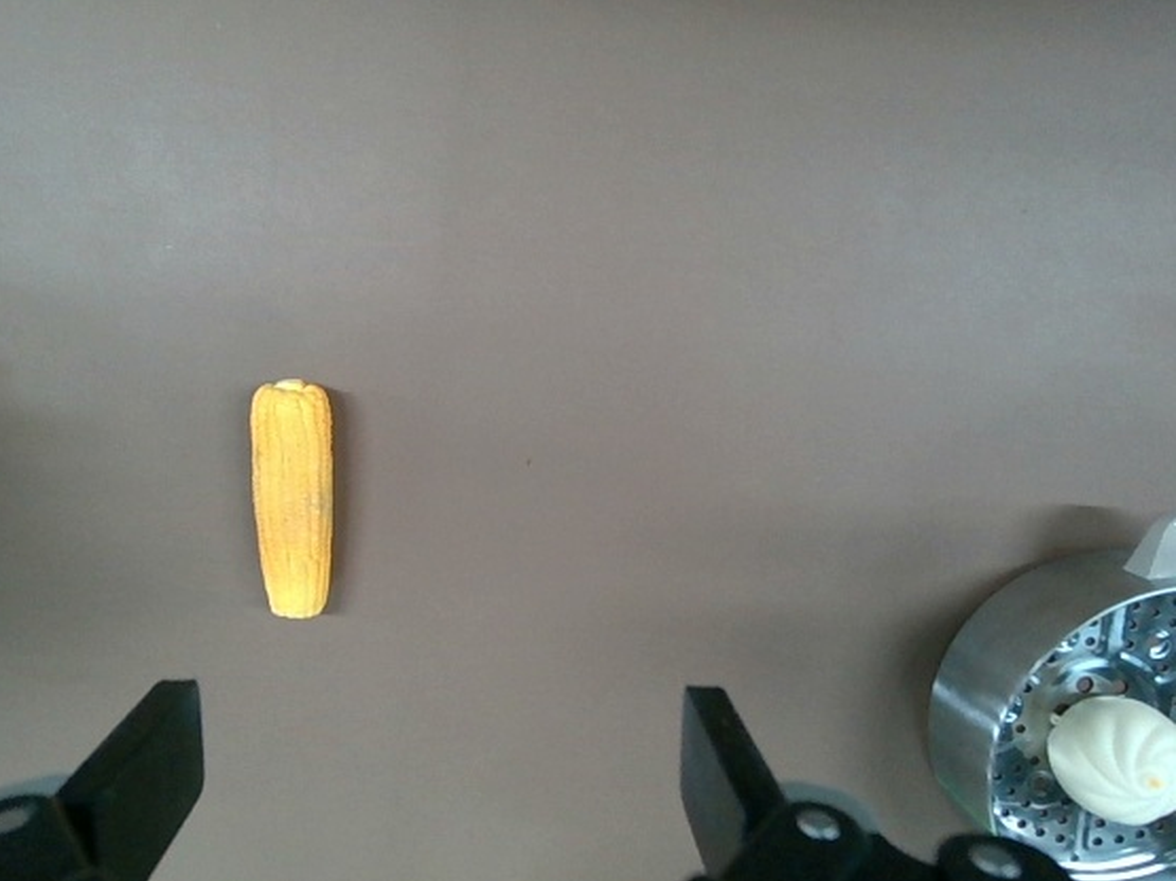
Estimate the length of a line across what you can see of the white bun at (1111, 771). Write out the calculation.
Physical span ≈ 7.5 cm
Opposite edges: (1111, 697), (1111, 820)
Apparent span = 820 − 697 = 123 px
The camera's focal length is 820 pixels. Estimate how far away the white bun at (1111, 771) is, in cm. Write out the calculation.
Distance = focal length × physical span ÷ apparent span = 820 × 7.5 ÷ 123 = 50.0 cm
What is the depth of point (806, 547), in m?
0.553
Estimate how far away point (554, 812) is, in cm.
58.1
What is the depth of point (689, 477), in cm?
55.0
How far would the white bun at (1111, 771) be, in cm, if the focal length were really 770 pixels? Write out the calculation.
Distance = focal length × physical span ÷ apparent span = 770 × 7.5 ÷ 123 = 47.0 cm
